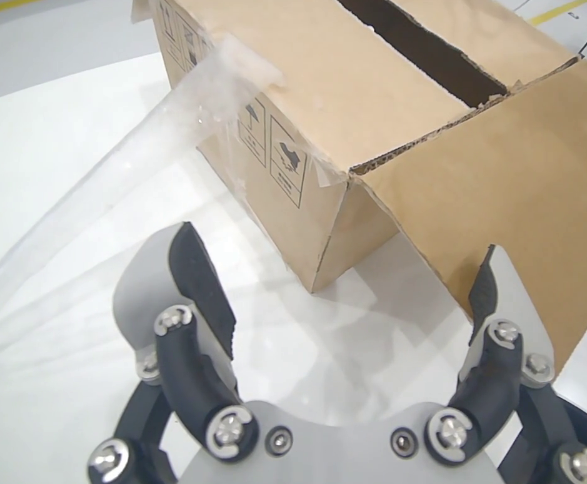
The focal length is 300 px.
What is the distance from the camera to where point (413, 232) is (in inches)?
4.76

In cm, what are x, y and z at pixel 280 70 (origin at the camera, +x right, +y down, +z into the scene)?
(-0.8, -9.5, 16.3)

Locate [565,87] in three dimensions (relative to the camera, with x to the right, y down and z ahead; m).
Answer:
(0.215, -0.124, 0.196)

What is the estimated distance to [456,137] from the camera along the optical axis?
154 mm

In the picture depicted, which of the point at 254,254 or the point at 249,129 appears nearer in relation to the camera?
the point at 249,129

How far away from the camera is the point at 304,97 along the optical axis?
0.157 meters

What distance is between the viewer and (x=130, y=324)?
0.087 m

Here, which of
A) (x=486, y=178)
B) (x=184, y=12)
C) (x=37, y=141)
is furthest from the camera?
(x=37, y=141)

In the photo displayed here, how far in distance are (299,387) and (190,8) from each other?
276 millimetres

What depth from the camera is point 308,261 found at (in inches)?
8.98

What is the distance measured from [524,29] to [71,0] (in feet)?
7.198

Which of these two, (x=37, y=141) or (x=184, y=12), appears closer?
(x=184, y=12)

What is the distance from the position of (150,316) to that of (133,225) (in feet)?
0.792

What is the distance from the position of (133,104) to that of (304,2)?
0.843 feet

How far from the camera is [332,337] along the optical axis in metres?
0.259

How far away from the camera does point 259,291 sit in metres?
0.275

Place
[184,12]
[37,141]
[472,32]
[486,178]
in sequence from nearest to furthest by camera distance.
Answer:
[486,178] < [184,12] < [472,32] < [37,141]

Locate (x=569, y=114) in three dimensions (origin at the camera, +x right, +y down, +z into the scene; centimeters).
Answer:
(20.2, -9.4, 18.3)

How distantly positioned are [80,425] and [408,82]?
1.051ft

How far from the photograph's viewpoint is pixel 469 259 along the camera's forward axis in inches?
4.58

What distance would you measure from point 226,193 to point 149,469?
27.1 centimetres

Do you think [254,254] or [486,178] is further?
[254,254]

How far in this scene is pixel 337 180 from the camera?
140 millimetres
